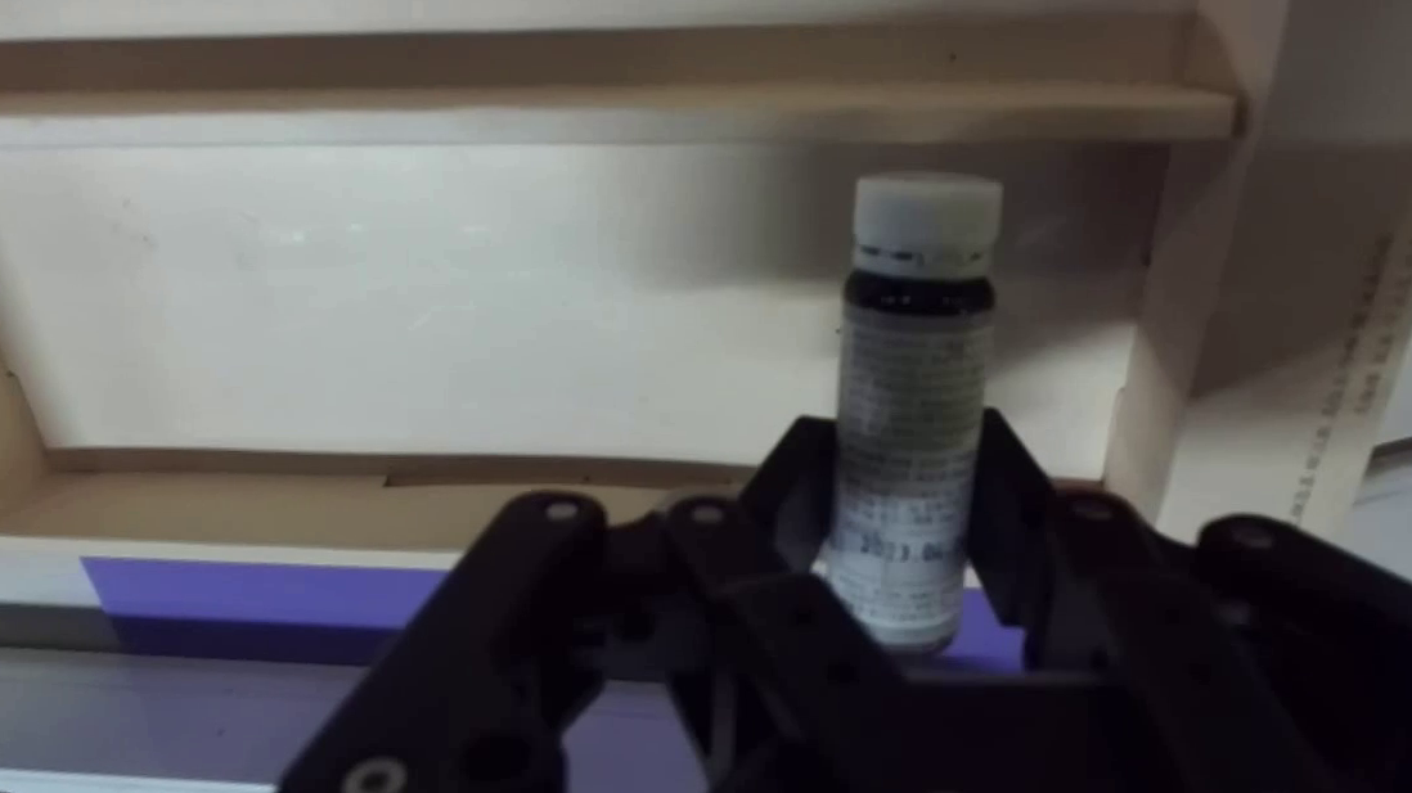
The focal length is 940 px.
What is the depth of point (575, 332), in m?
0.20
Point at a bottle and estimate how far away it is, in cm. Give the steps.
Pixel: (916, 372)
Edges: (836, 406), (983, 419)
Span in pixels = √((983 - 836)² + (419 - 406)²) = 148 px
Actual span ≈ 2.3 cm
Distance = focal length × actual span / span in pixels = 940 × 2.3 / 148 = 14.6 cm
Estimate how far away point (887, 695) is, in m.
0.08
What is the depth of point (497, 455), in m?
0.21
